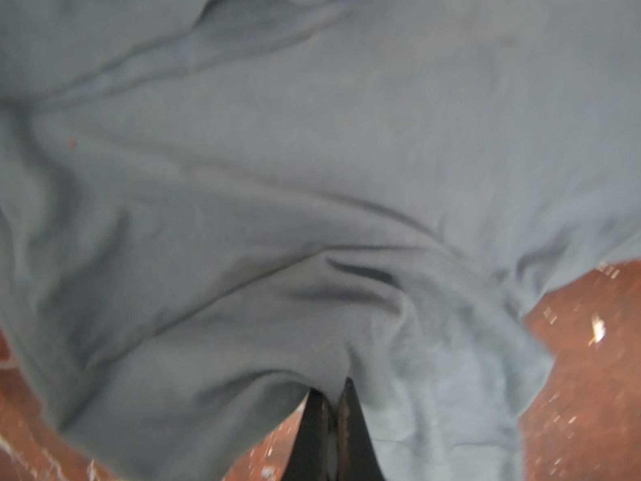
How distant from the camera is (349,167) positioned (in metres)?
0.13

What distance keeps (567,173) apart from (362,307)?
12.1cm

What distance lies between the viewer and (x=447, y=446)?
0.14 metres

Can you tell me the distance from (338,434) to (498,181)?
127 mm

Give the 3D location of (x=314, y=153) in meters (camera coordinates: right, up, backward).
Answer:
(-0.002, 0.039, -0.131)

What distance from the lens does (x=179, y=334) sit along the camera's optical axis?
0.455ft

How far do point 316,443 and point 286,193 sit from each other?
0.10 m

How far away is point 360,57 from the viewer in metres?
0.13

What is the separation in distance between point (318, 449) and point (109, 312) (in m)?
0.13

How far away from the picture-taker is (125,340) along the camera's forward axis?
0.463ft

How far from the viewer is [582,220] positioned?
134mm

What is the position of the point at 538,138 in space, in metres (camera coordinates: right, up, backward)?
(0.108, 0.047, -0.130)

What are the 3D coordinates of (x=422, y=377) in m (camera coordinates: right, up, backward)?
(0.051, -0.063, -0.133)

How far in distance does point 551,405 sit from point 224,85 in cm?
23.1

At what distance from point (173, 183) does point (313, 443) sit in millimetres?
116

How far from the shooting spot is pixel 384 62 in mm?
129

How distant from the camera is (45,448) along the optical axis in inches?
5.81

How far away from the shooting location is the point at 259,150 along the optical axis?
131 millimetres
